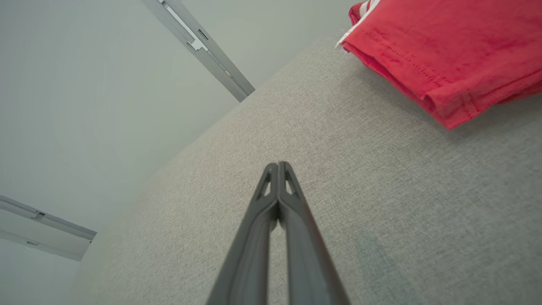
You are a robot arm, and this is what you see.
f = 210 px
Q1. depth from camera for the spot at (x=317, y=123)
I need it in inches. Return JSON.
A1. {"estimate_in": 9.0}

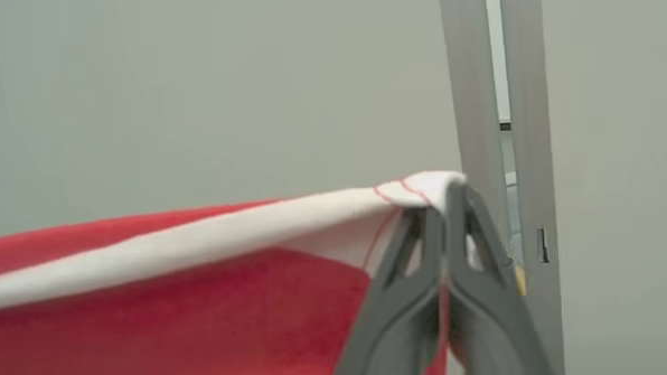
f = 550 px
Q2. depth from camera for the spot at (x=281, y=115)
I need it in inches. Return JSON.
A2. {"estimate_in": 19.9}

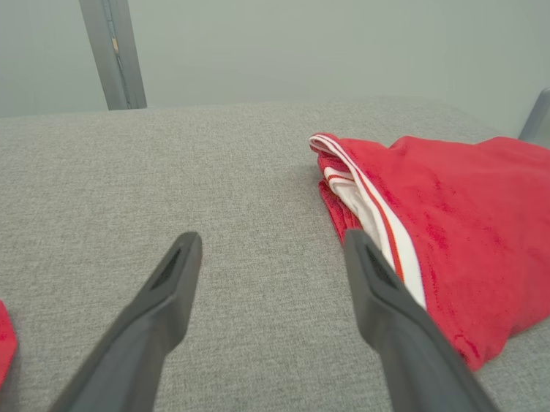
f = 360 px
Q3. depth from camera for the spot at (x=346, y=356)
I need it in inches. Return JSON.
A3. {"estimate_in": 6.7}

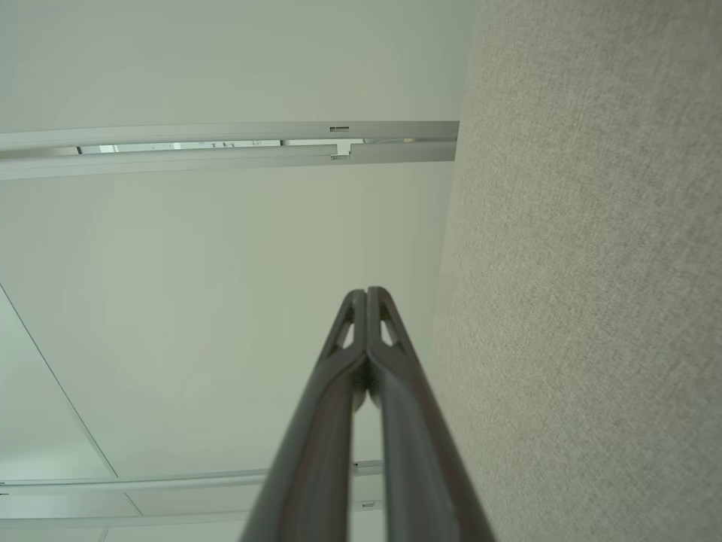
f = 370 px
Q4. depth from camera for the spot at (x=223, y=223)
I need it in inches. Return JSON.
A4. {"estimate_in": 28.7}

